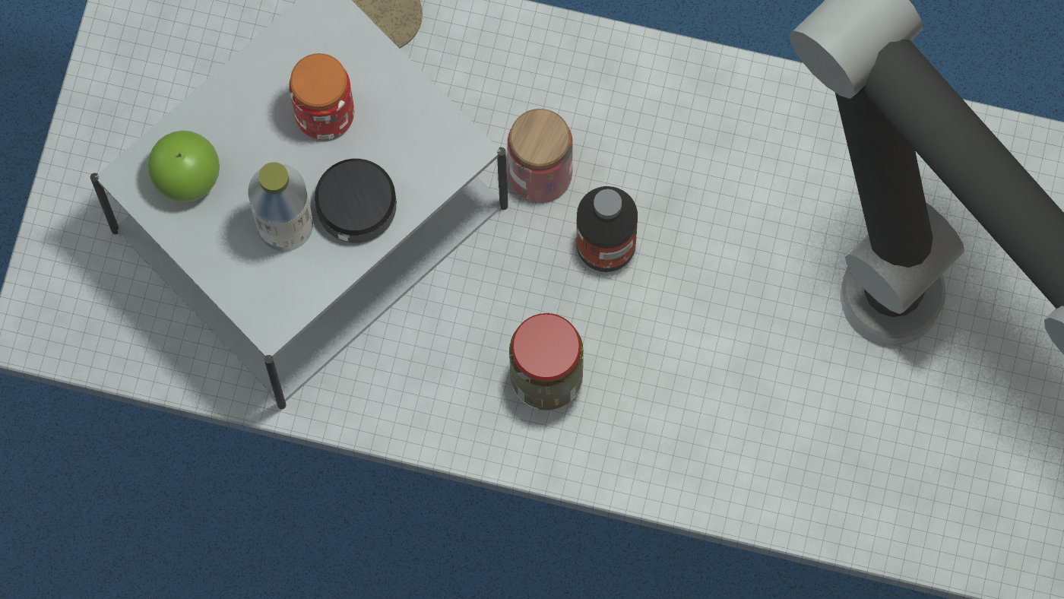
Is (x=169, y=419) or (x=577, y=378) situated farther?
(x=169, y=419)

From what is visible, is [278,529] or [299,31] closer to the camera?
[299,31]

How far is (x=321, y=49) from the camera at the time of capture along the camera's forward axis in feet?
12.818

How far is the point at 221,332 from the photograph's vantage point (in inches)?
157.75

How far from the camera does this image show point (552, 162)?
12.923 ft

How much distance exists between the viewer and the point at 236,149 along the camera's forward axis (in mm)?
3876

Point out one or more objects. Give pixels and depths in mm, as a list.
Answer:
- jar (321,96): 3777 mm

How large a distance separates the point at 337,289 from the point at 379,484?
3.258 feet

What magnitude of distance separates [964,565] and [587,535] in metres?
0.922

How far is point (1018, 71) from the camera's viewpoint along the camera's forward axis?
494.7cm

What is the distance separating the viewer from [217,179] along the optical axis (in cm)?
386.7

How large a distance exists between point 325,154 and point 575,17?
399 millimetres

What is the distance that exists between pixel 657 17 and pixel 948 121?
1.567 meters

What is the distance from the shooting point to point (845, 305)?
3.991 meters

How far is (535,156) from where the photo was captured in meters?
3.940

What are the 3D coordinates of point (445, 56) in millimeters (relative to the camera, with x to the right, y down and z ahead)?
(-97, -274, 4106)

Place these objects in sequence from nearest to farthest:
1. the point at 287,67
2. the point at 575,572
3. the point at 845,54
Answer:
the point at 845,54, the point at 287,67, the point at 575,572

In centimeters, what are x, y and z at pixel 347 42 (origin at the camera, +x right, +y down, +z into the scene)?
(-19.8, -27.6, 390.9)
